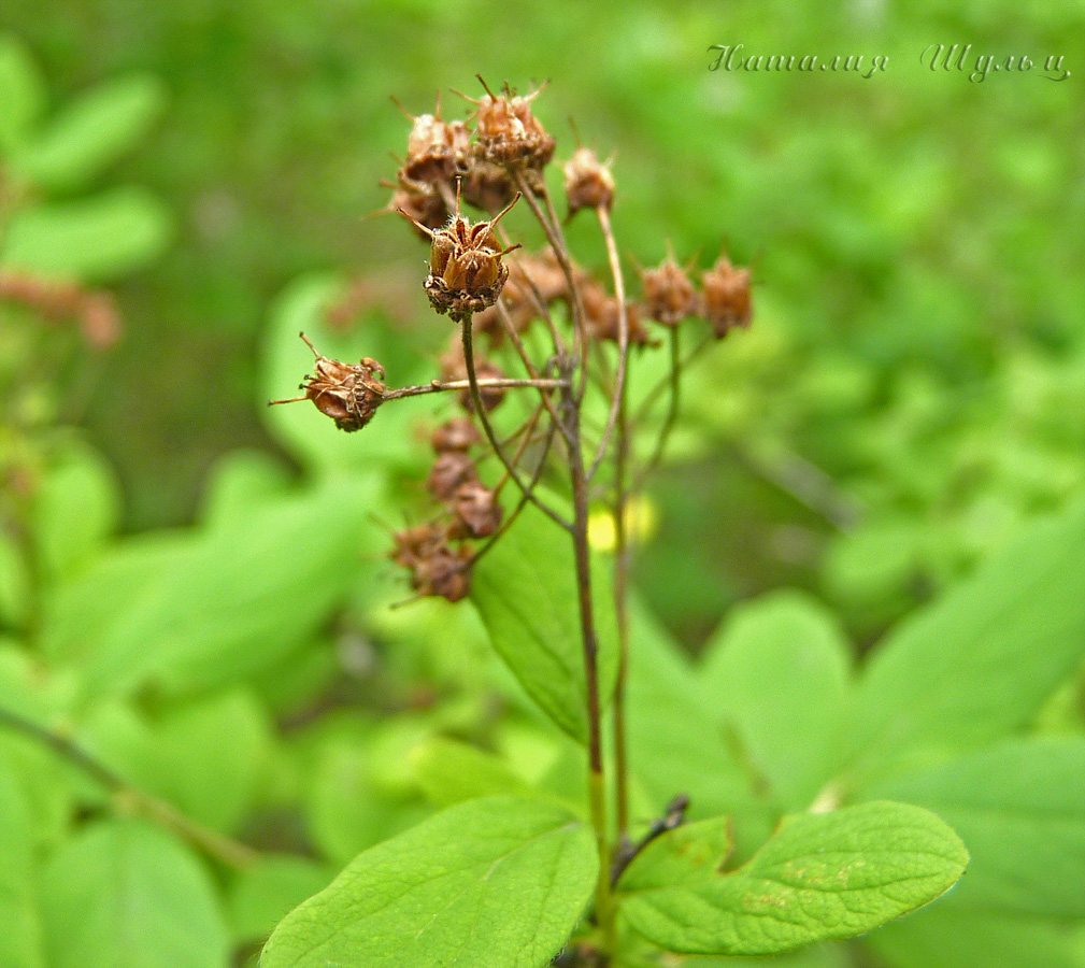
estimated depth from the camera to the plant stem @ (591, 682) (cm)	8.3
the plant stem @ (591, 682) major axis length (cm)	3.3
